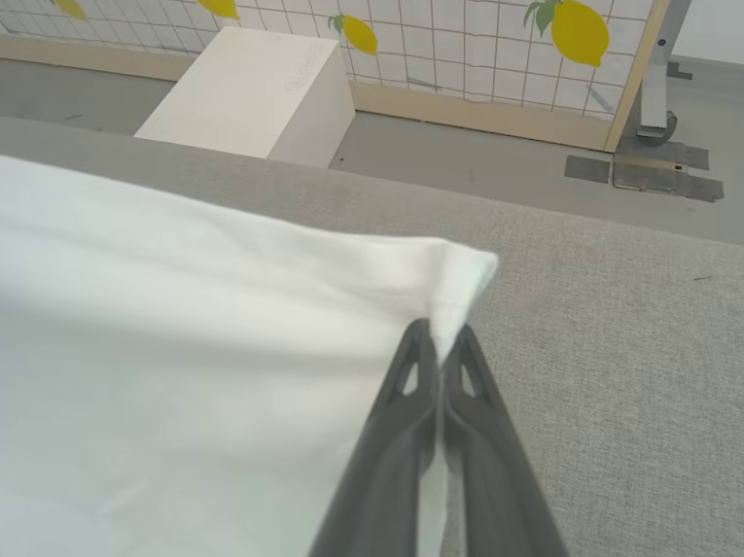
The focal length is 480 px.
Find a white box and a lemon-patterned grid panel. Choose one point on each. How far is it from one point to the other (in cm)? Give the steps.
White box: pixel (257, 96), depth ≈ 73.1 cm
Lemon-patterned grid panel: pixel (430, 8), depth ≈ 69.0 cm
Offset across the image ≈ 28.8 cm
Depth offset = 73.1 - 69.0 = 4.1 cm
Straight-line distance = √(offset across the image² + depth offset²) = √(28.8² + 4.1²) = 29.1 cm
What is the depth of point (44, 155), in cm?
37.6
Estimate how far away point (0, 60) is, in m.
1.099
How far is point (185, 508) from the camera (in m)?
0.207
